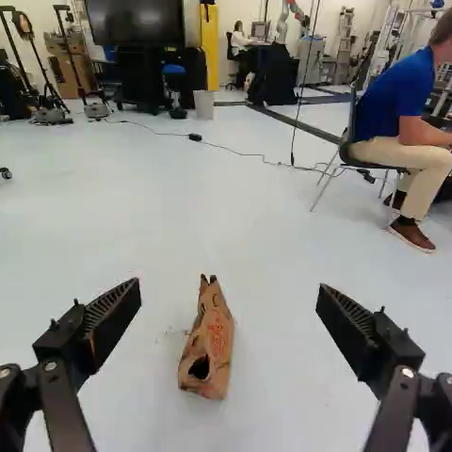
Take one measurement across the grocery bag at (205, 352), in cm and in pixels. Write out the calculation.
True size ≈ 42.7 cm
Endpoints: (201, 395), (214, 275)
Apparent size = √((214 - 201)² + (395 - 275)²) = 121 px
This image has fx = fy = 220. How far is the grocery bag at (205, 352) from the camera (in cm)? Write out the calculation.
Distance from the camera = focal length · true size / apparent size = 220 · 42.7 / 121 = 77.6 cm
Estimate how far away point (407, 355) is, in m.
0.108
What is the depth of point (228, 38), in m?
5.474
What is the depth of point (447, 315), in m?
1.107
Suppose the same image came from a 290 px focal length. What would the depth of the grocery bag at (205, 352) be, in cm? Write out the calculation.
Distance from the camera = focal length · true size / apparent size = 290 · 42.7 / 121 = 102.3 cm
